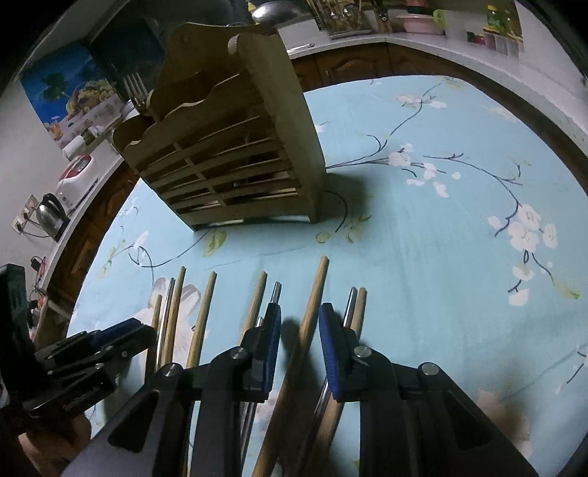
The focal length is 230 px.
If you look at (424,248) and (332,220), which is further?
(332,220)

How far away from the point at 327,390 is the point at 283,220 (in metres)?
0.129

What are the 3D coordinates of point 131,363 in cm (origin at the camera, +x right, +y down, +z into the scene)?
(-15.9, 10.6, 15.1)

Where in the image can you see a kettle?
(52, 213)

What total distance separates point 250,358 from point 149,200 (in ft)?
1.263

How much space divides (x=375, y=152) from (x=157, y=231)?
27.5cm

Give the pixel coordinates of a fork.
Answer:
(134, 88)

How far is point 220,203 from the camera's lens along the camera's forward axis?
179mm

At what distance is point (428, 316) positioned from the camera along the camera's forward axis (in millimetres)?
103

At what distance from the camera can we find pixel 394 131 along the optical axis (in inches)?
8.04

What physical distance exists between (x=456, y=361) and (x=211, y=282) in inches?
6.91

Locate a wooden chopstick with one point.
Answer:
[312,305]

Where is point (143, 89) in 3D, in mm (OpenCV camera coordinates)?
(-148, -155, 133)

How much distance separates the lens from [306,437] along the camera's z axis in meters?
0.088

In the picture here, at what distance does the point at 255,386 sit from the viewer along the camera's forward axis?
6.3cm

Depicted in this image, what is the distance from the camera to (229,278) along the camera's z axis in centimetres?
16.7

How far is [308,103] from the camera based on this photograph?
1.058 feet

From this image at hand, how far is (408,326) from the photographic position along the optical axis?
105mm

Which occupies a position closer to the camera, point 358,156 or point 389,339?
point 389,339

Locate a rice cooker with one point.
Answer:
[77,173]

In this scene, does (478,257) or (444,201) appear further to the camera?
(444,201)
